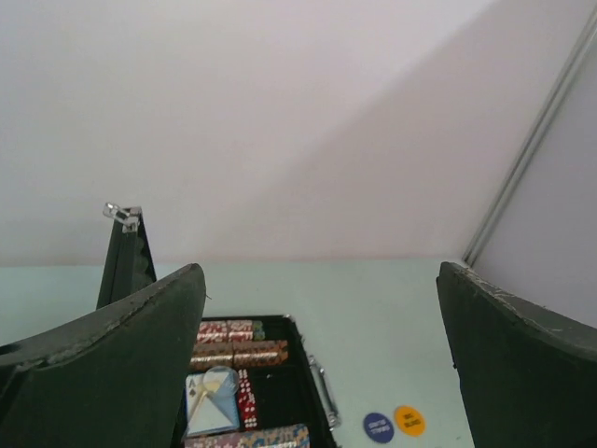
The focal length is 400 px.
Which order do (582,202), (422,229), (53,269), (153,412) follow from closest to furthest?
(153,412) → (53,269) → (582,202) → (422,229)

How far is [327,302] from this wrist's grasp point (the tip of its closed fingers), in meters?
0.680

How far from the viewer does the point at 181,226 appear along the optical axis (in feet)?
2.546

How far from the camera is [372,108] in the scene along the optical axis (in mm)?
755

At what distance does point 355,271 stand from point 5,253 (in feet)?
2.193

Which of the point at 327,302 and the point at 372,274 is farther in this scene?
the point at 372,274

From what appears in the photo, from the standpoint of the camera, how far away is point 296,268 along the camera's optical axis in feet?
2.902

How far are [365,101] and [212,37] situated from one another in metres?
0.291

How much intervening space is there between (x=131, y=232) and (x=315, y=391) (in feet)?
1.108

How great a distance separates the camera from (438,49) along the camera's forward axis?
0.724 metres

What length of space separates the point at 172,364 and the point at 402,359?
67.5cm

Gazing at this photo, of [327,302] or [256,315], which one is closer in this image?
[256,315]

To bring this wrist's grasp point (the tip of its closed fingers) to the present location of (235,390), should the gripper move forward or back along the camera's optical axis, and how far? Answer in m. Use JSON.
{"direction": "forward", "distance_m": 0.418}

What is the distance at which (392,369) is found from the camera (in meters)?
0.698

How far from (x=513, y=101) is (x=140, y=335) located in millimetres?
949

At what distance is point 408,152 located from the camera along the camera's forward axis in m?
0.837

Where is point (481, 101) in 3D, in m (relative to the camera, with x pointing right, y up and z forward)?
(0.387, 0.259, 0.820)

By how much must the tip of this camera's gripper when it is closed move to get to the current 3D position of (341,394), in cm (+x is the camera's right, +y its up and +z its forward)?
(6.1, -25.2, 48.2)

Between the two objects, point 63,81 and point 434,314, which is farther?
point 434,314

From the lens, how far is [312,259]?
92.6 cm

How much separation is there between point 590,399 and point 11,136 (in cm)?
73.4

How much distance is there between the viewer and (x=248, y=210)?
2.627ft

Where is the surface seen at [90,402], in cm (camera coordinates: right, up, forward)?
(-4.0, -3.5, 8.0)

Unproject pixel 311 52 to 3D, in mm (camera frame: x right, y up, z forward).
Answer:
(22, 283, 661)

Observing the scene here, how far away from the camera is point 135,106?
0.633 m

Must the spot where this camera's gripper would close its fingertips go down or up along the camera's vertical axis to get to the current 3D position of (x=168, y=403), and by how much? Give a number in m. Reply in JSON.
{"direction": "down", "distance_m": 0.033}

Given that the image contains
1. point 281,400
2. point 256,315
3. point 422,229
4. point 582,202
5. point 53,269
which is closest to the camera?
point 281,400
